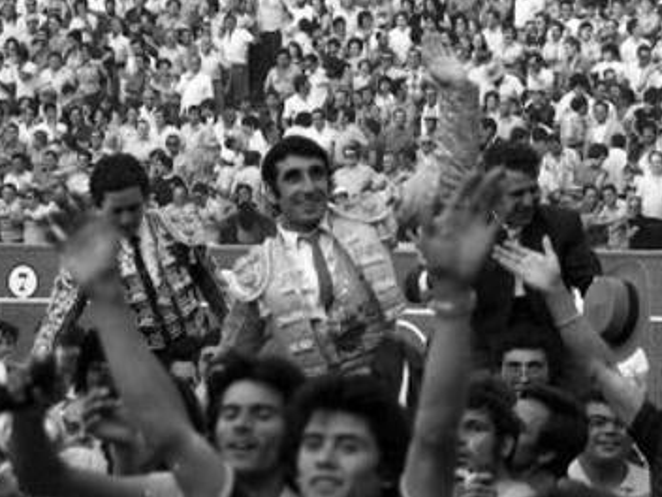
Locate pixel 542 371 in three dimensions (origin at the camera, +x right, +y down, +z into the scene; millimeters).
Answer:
(608, 354, 10151)

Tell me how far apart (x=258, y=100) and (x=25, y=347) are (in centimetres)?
913

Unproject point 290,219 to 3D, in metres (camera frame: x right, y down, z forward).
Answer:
(-0.12, -0.08, 10.22)

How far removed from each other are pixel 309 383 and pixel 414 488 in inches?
19.5

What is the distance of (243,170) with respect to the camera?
31698 millimetres

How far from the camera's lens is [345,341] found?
10.2 metres

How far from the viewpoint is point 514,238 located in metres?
10.8

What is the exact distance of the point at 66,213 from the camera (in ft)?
21.6

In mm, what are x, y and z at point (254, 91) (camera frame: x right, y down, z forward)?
(-794, -1636, 36862)

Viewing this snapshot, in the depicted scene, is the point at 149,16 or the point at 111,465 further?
the point at 149,16

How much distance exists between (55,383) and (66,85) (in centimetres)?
3036

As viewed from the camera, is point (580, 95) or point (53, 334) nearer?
point (53, 334)

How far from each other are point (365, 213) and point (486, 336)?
26.5 inches

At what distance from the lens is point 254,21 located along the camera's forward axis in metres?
37.5

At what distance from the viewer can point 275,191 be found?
10.2 metres

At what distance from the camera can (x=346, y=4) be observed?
37081 mm

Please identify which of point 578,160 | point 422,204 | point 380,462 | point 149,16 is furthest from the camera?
point 149,16

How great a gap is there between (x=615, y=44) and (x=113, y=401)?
86.8 feet

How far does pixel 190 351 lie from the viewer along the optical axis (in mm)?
10743

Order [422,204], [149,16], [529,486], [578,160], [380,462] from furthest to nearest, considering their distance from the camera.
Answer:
[149,16], [578,160], [422,204], [529,486], [380,462]

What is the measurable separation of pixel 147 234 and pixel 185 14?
27.2 meters

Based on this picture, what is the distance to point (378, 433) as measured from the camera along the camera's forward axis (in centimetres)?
626

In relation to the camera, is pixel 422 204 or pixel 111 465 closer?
pixel 111 465
